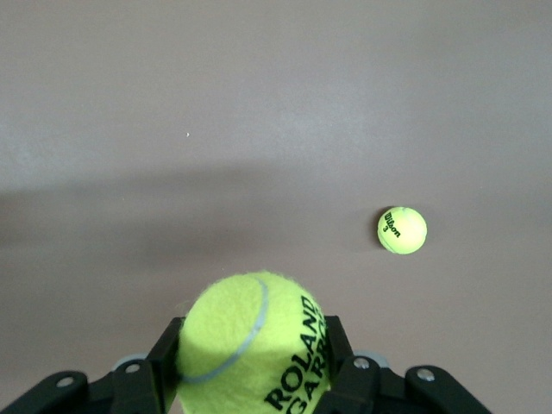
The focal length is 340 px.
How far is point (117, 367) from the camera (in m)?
0.112
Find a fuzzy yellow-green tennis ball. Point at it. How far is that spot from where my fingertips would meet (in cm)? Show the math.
Where the fingertips would meet: at (256, 329), depth ~ 16.4 cm
Fuzzy yellow-green tennis ball: at (252, 355), depth ~ 11.2 cm
Forward = object depth - fingertip depth = 11.2 - 16.4 = -5.2 cm
Right of the fingertips ~ 0.2 cm
Down from the fingertips ~ -1.0 cm
Distance = sqrt(forward**2 + right**2 + down**2) = sqrt((-5.2)**2 + 0.2**2 + (-1.0)**2) = 5.3 cm
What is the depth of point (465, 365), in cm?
56.0
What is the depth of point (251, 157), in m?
0.489
